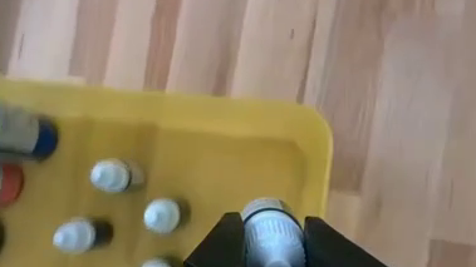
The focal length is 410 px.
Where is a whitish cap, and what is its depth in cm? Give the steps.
Location: (74, 235)
Opposite edges: (67, 222), (82, 252)
Span in pixels = √((82 - 67)² + (252 - 222)²) = 34 px
Actual span ≈ 2.0 cm
Distance from the camera = focal length × actual span / span in pixels = 410 × 2.0 / 34 = 24.1 cm
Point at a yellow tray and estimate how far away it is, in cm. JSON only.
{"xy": [225, 151], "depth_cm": 26.0}
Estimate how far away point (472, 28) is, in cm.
24.7
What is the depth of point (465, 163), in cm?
24.2
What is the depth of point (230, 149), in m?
0.26
